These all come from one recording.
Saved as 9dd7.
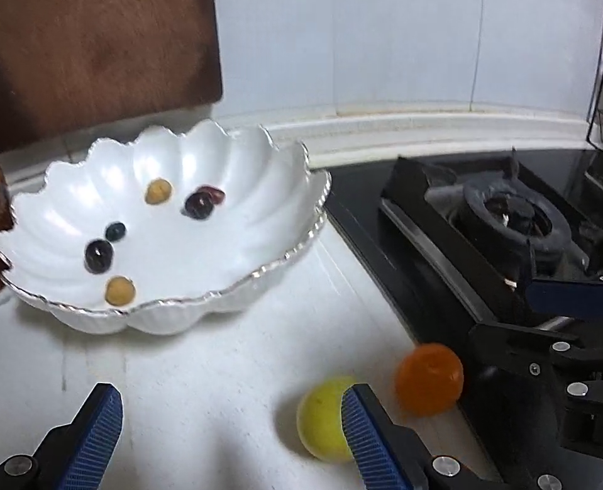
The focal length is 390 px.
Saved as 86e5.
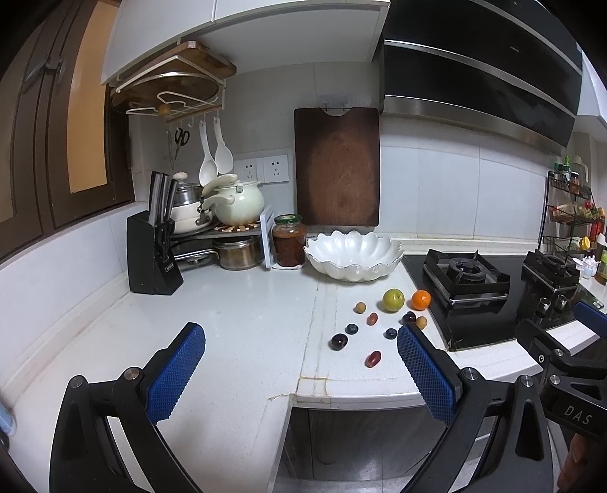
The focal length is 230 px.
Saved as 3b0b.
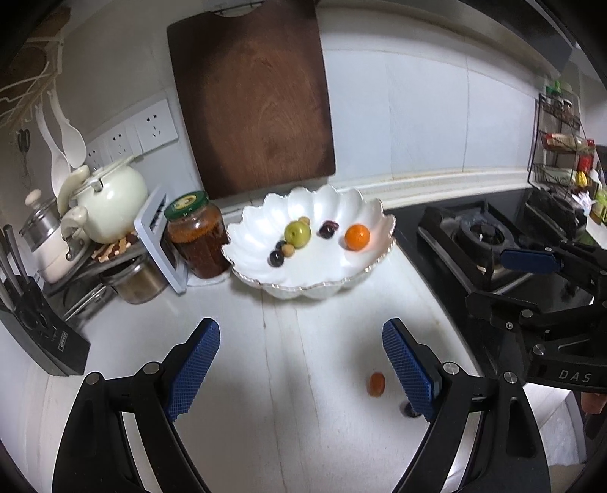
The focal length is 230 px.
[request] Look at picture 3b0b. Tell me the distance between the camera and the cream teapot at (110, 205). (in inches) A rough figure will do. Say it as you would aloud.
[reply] Eleven inches
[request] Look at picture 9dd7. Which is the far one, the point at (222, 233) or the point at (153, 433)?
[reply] The point at (222, 233)
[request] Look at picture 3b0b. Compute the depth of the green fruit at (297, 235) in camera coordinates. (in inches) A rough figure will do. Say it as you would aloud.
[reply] Sixteen inches
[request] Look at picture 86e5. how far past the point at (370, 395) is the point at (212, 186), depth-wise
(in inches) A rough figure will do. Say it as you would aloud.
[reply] Fourteen inches
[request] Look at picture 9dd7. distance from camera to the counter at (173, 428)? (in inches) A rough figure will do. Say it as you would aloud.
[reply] Eight inches
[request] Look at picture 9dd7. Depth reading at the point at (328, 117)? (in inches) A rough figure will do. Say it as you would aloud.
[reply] Twenty inches
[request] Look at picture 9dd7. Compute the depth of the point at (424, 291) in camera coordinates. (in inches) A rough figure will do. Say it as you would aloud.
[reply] Twelve inches
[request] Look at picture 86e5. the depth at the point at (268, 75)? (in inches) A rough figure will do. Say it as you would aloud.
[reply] Twenty-four inches
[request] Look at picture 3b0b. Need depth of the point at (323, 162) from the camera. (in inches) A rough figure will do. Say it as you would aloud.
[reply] Seventeen inches
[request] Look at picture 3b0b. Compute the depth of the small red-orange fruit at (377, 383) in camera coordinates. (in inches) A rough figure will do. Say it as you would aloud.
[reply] Nine inches
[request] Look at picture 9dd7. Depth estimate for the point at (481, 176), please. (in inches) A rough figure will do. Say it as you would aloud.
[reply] Fifteen inches
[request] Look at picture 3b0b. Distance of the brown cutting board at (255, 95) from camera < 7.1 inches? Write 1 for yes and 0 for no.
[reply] 0
